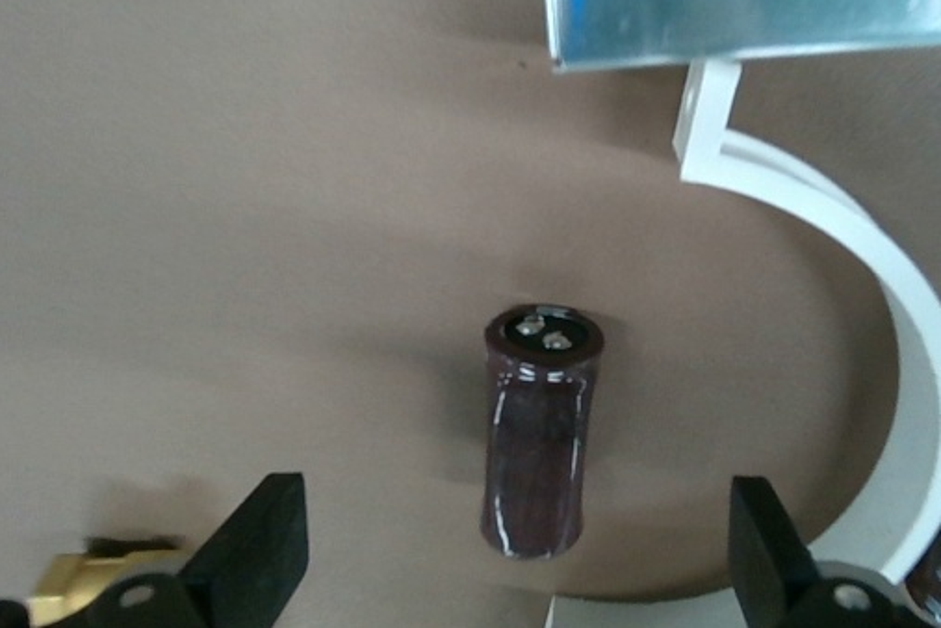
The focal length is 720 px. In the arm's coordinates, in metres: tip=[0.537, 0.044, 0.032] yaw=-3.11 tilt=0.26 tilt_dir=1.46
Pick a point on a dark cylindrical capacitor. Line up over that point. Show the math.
Dark cylindrical capacitor: at (539, 431)
Spot straight below the gripper: (523, 469)
Offset right in the picture ≈ 0.003 m
Offset up in the picture ≈ 0.012 m
Picture right, in the arm's axes = (cos(yaw), sin(yaw)) = (cos(-3.11), sin(-3.11)) = (-1.000, -0.032)
Picture up, in the arm's axes = (-sin(yaw), cos(yaw)) = (0.032, -1.000)
Move = offset right * picture right + offset up * picture up = 0.003 * (-1.000, -0.032) + 0.012 * (0.032, -1.000) = (-0.003, -0.012) m
New position = tip + move = (0.537, 0.044) + (-0.003, -0.012) = (0.534, 0.032) m
Distance to move = sqrt((-0.003)^2 + (-0.012)^2) = 0.012 m
Already lined up (within 0.02 m)? 0.012 < 0.02, so yes
